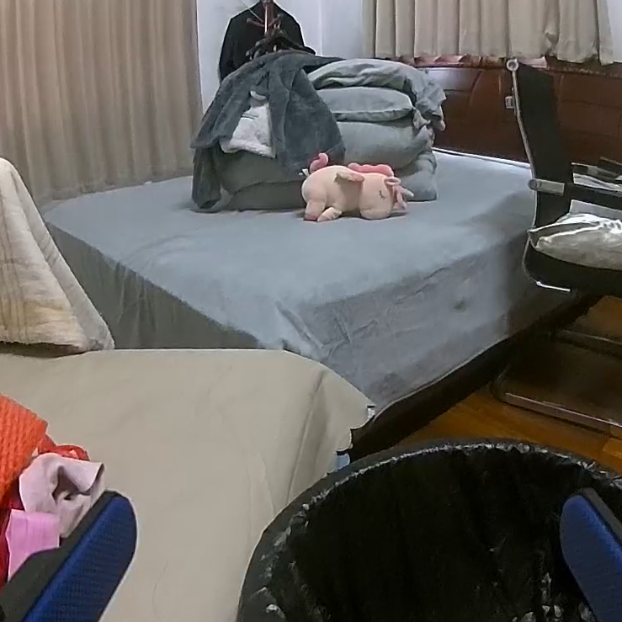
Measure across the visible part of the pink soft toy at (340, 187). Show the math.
True span: about 28.6 cm
Opposite edges: (302, 187), (402, 187)
Span in pixels = 402 - 302 = 100 px
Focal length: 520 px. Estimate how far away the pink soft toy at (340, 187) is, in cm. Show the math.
Distance = focal length * true span / span in pixels = 520 * 28.6 / 100 = 148.7 cm
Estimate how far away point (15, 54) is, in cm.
180.7
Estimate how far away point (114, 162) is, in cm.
244.7
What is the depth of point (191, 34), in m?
2.441
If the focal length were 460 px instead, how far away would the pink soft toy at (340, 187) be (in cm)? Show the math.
Distance = focal length * true span / span in pixels = 460 * 28.6 / 100 = 131.6 cm
